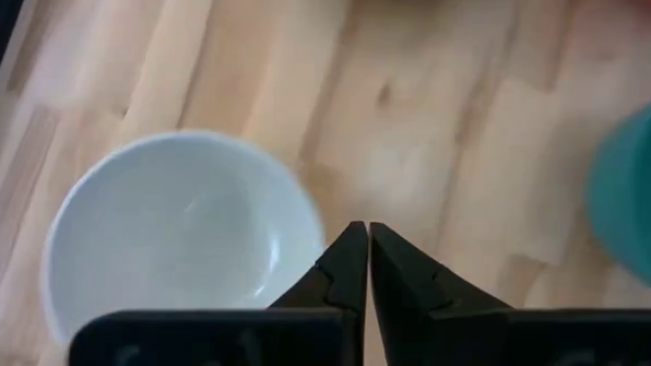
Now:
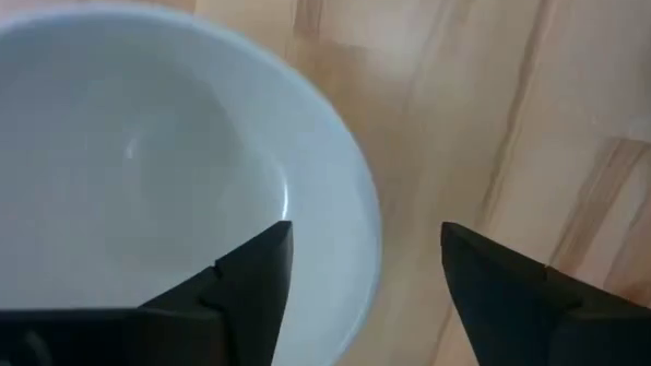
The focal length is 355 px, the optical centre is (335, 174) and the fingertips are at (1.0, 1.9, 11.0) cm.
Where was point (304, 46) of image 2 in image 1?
[306, 166]
